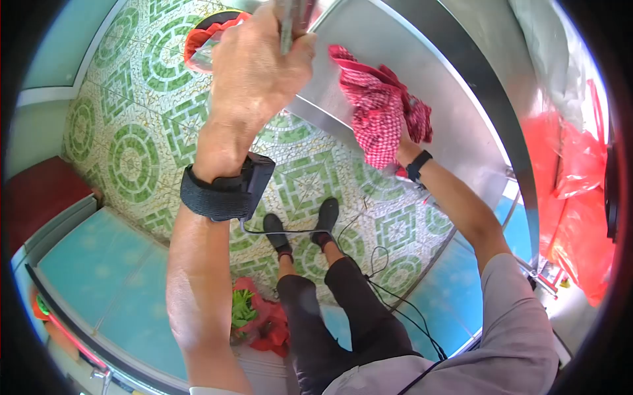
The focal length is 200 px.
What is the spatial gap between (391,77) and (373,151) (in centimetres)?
18.1

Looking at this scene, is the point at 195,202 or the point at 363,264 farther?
the point at 363,264

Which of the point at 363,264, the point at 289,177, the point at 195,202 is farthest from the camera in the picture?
the point at 363,264

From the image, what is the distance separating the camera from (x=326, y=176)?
3.055 ft

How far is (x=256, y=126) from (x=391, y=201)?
103.5cm

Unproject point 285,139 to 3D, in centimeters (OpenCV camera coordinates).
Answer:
(-11.3, -22.8, 84.4)

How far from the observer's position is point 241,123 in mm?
132

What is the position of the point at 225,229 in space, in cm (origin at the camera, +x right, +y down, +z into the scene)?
(-7.5, 3.2, 16.3)

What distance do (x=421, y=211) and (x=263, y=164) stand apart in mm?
1195

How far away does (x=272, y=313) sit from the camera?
38.45 inches

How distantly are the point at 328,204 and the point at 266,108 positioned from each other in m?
0.856

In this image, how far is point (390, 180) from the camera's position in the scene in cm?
101.4

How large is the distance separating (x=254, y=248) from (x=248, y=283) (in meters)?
0.195

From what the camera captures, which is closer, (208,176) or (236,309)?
(208,176)

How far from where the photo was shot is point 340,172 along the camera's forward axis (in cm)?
94.0

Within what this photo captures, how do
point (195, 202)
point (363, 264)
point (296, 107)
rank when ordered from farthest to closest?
1. point (363, 264)
2. point (296, 107)
3. point (195, 202)

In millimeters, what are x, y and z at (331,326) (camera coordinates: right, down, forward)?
(107, 760, 959)

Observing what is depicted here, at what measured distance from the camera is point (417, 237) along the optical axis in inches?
47.01

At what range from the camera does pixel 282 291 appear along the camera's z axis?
0.635 m

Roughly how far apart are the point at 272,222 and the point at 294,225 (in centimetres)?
10.9

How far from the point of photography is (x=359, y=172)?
3.144 feet

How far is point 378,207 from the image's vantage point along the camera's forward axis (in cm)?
104.2
